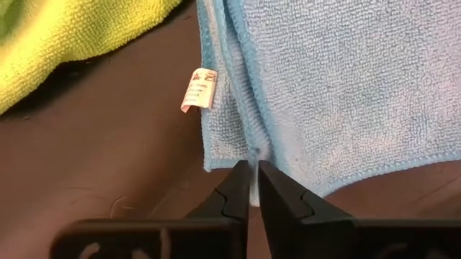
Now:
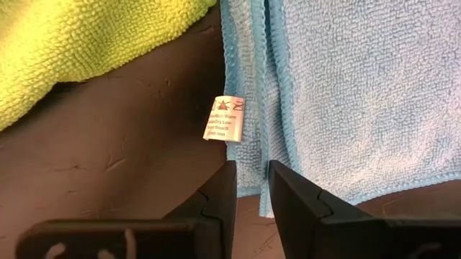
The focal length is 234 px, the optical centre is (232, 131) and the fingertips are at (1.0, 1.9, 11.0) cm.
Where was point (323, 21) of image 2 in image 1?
[280, 0]
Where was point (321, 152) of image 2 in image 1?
[296, 128]
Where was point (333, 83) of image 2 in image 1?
[297, 58]
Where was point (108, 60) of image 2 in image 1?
[106, 41]
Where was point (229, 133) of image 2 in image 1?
[199, 99]
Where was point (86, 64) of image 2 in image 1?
[87, 42]
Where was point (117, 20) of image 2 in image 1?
[111, 8]
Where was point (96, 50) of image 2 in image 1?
[95, 32]
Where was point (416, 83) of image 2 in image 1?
[381, 59]
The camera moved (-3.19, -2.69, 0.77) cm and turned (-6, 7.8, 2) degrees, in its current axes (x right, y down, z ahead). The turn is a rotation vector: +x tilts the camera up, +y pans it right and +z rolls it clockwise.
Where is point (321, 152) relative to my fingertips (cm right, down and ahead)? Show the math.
Same point in image 1: (296, 128)
Lens distortion: small
Corrected for the turn = (296, 128) rotated by (6, -7.8, -2) degrees = (263, 102)
Shift in x = 263 - 321 = -58 px
Pixels from centre = 263 - 232 = 31 px
Depth = (focal length * move right - pixels from centre * move ahead) / shift = (234 * (-3.19) - 31 * 0.77) / (-58) = (-746.46 - 23.87) / (-58) = -770.33 / (-58) = 13.3 cm
Right of the camera = (x - centre x) * depth / focal length = (321 - 232) * 13.3 / 234 = 5.1 cm
Down from the camera = (y - centre y) * depth / focal length = (152 - 131) * 13.3 / 234 = 1.2 cm
From the fingertips = (right, down, depth) - fingertips = (5.1, 1.2, 13.3) - (1.0, 1.9, 11.0) = (4.1, -0.7, 2.3) cm
Between the fingers? no
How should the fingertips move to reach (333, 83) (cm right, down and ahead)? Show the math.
Same point in image 1: (297, 58)
Lens distortion: small
Corrected for the turn = (297, 58) rotated by (6, -7.8, -2) degrees = (263, 31)
Shift in x = 263 - 333 = -70 px
Pixels from centre = 263 - 232 = 31 px
Depth = (focal length * move right - pixels from centre * move ahead) / shift = (234 * (-3.19) - 31 * 0.77) / (-70) = (-746.46 - 23.87) / (-70) = -770.33 / (-70) = 11.0 cm
Right of the camera = (x - centre x) * depth / focal length = (333 - 232) * 11.0 / 234 = 4.7 cm
Down from the camera = (y - centre y) * depth / focal length = (83 - 131) * 11.0 / 234 = -2.3 cm
From the fingertips = (right, down, depth) - fingertips = (4.7, -2.3, 11.0) - (1.0, 1.9, 11.0) = (3.7, -4.2, 0.0) cm
Between the fingers? no
